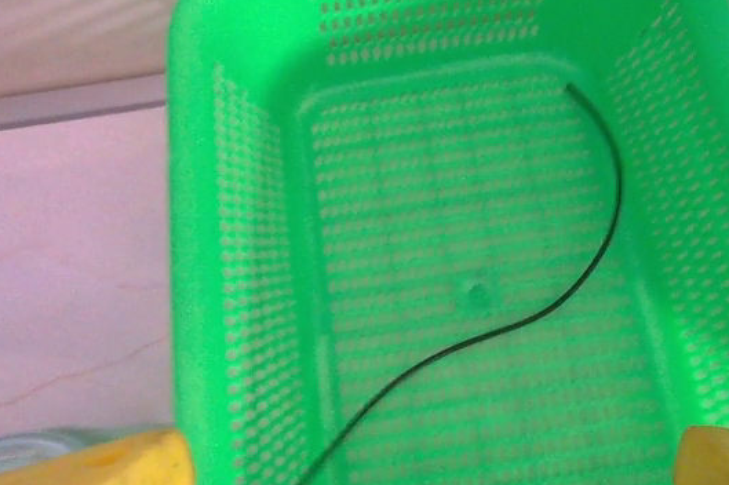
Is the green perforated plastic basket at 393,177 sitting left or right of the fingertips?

left

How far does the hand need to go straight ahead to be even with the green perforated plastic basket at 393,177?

~25.2 cm

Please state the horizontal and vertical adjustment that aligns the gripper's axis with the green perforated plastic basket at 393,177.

2.2 cm left; 2.9 cm down

